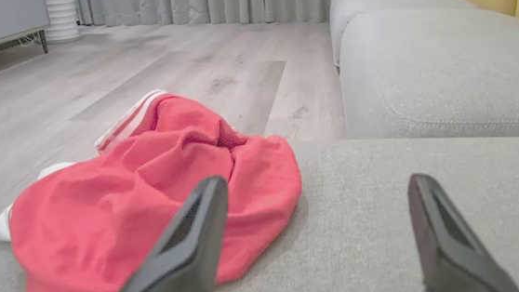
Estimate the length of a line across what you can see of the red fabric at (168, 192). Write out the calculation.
Physical size: about 19.7 cm
Edge pixels: (11, 220), (297, 170)
Size in the image = sqrt((297 - 11)^2 + (220 - 170)^2) = 290 px
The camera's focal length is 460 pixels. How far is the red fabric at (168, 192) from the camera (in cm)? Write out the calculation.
Distance = focal length * physical size / size in the image = 460 * 19.7 / 290 = 31.2 cm
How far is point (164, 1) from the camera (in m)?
3.671
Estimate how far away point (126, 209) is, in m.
0.268
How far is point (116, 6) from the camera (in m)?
3.682
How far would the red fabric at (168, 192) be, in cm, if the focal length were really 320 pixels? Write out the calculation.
Distance = focal length * physical size / size in the image = 320 * 19.7 / 290 = 21.7 cm
